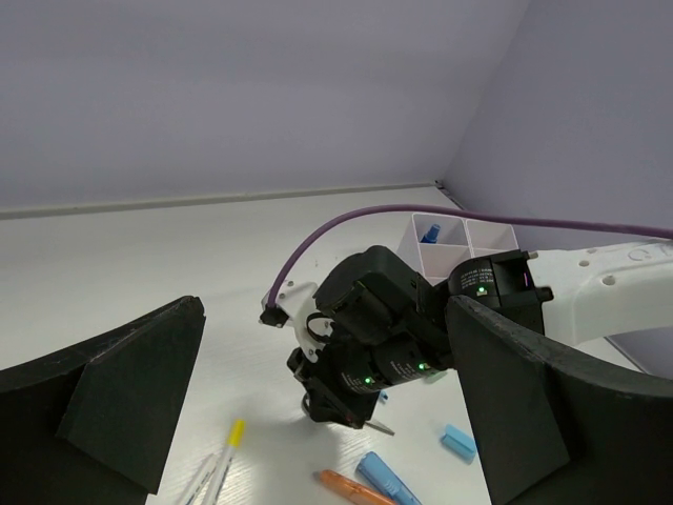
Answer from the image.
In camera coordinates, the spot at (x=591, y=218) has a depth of 80.1 cm.
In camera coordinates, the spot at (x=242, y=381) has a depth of 48.8 cm.
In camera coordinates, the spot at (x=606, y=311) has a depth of 28.2 cm.
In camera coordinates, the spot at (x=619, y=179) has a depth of 75.0 cm.
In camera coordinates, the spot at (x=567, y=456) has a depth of 7.2 cm.
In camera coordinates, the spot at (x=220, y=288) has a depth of 58.9 cm.
